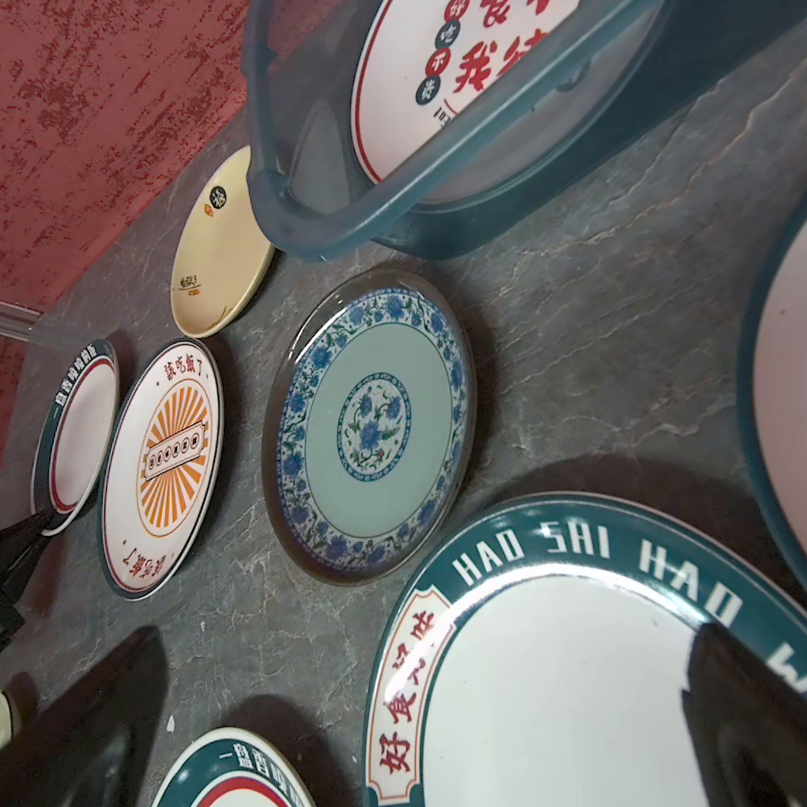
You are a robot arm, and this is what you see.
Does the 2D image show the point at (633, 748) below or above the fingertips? In the 2D image, the point at (633, 748) is below the fingertips.
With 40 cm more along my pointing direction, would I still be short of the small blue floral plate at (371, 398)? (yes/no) no
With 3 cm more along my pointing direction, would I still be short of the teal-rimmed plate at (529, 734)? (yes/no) yes
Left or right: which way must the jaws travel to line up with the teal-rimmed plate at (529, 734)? It's right for the teal-rimmed plate at (529, 734).
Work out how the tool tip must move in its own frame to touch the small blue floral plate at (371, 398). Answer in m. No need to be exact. The gripper should go 0.02 m to the left, 0.06 m down and 0.19 m forward.
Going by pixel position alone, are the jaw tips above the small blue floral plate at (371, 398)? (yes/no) No.
